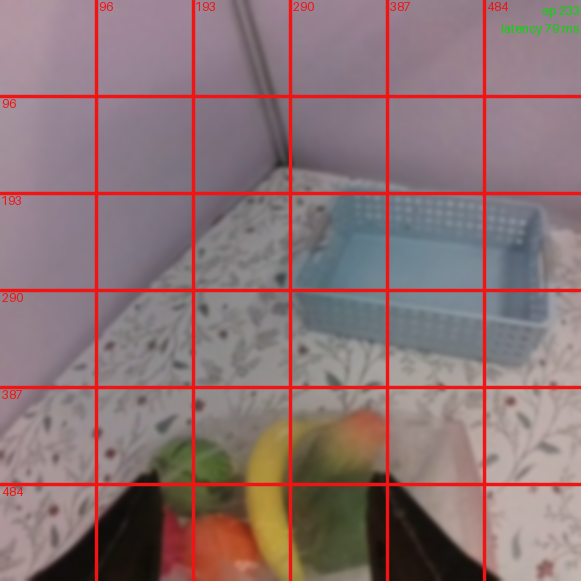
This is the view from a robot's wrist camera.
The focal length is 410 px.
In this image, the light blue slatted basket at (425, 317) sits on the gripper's right.
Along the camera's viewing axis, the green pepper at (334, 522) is 29 cm out.
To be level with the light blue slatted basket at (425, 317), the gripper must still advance 28 cm.
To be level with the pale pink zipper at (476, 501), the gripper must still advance 14 cm.
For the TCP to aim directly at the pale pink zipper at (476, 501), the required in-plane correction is 20 cm right and 23 cm down.
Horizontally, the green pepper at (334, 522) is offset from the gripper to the right.
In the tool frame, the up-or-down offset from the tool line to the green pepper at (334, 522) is 21 cm down.
